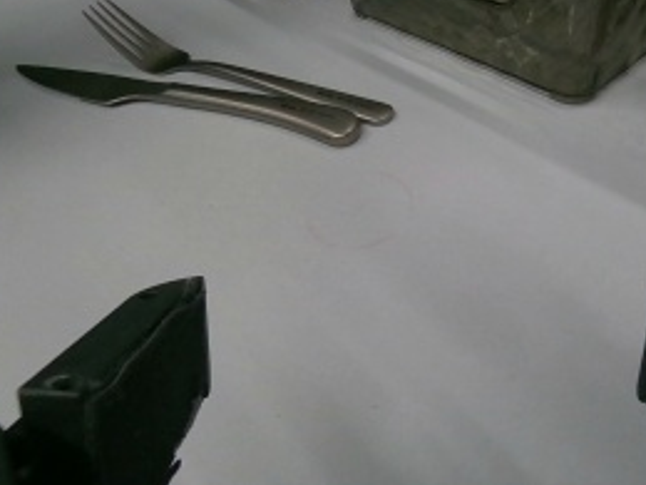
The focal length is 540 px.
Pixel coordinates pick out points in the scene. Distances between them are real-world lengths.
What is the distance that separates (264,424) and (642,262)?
121 mm

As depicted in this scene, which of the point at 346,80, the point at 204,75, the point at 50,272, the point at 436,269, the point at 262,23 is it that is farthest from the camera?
the point at 262,23

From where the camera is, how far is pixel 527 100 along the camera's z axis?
0.219m

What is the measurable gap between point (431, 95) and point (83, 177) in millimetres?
158

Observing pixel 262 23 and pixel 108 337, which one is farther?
pixel 262 23

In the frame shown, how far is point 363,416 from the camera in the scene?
144 millimetres

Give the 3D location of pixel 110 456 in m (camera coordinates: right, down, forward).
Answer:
(-0.025, 0.025, 0.065)

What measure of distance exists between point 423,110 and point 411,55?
4.5cm

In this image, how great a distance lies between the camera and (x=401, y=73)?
0.827 feet

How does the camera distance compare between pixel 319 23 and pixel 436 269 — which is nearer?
pixel 436 269

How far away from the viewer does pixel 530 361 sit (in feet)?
0.469

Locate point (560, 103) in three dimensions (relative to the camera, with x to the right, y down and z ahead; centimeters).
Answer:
(9.6, -5.6, 21.3)

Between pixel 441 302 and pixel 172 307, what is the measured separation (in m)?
0.099

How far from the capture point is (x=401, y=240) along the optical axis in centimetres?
18.4

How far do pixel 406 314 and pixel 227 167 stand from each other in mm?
109

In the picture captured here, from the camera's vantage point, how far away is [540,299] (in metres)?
0.155

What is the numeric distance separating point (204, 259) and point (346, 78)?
117mm

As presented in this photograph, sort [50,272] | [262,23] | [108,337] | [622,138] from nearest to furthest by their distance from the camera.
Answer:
[108,337] < [622,138] < [50,272] < [262,23]

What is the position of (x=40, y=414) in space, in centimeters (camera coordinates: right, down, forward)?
(-3.2, 2.0, 6.3)

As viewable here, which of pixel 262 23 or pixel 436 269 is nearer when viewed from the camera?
pixel 436 269

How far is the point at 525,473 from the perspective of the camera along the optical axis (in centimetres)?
12.4

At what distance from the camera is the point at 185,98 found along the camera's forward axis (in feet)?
0.890

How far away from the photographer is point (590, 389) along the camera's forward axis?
0.134 metres
